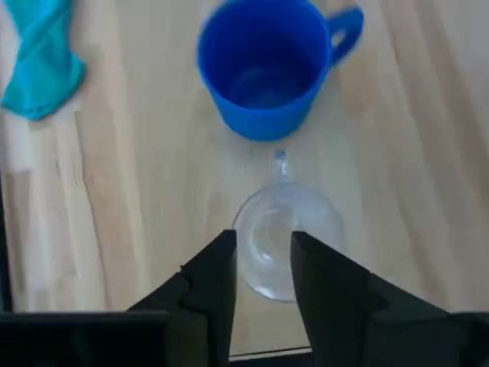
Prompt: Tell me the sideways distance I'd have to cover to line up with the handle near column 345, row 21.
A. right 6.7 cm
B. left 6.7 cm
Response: A

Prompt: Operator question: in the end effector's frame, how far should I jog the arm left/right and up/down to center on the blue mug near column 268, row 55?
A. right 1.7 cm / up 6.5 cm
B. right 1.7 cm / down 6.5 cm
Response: A

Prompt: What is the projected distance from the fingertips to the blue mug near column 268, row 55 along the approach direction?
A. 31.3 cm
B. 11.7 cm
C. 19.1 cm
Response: C

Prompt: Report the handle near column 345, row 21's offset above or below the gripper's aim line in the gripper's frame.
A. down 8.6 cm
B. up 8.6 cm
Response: B

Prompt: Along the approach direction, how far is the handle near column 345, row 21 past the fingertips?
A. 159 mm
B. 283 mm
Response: A

